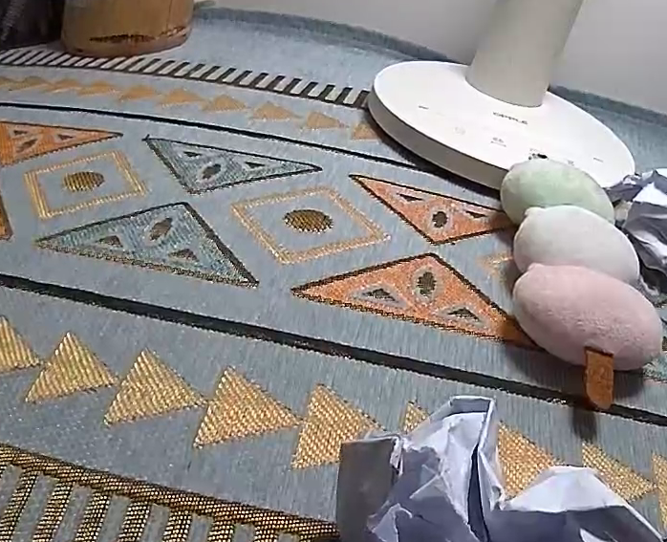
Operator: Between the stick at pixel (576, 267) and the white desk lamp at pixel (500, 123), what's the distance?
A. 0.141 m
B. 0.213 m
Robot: A.
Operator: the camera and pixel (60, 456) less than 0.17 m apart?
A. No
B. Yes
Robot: B.
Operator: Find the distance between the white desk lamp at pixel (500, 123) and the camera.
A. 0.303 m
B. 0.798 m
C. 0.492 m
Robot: A.
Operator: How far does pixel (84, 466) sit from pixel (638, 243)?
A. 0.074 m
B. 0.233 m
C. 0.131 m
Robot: B.
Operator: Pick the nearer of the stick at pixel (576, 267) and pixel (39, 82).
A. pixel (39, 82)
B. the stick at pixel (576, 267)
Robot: B.
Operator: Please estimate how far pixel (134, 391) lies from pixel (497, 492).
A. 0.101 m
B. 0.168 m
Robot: A.
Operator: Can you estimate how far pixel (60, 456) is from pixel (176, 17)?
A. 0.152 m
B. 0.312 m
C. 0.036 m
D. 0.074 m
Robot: B.
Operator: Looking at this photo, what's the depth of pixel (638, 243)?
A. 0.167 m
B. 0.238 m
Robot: B.
